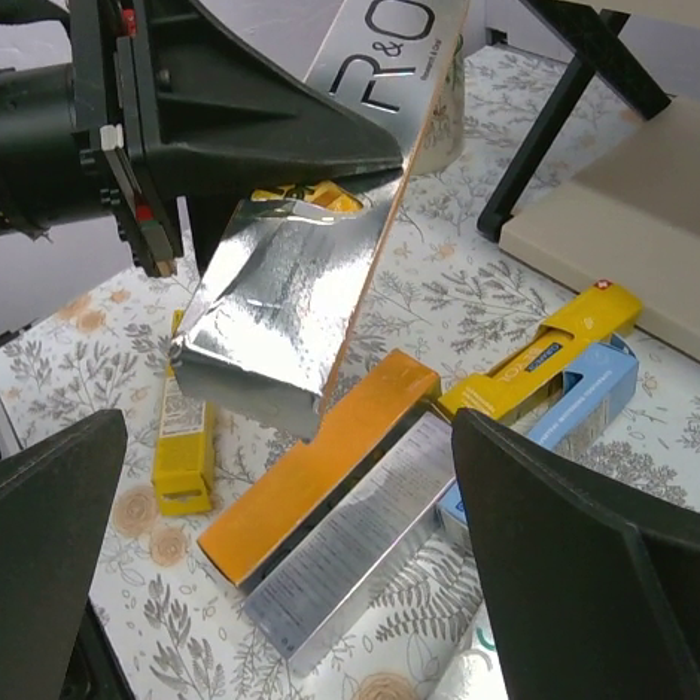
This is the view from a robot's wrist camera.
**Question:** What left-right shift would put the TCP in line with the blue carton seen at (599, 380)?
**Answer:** 0.194 metres to the right

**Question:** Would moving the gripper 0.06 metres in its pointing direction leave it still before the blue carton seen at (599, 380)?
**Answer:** yep

